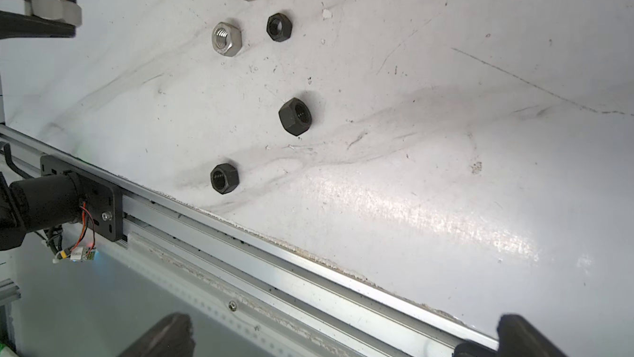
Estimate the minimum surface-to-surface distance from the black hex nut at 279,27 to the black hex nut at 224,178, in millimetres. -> 115mm.
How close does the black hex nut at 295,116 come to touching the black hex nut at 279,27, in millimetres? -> 44mm.
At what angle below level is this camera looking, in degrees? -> 55°.
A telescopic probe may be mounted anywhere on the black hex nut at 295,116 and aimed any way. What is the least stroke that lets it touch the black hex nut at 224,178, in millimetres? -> 85mm.
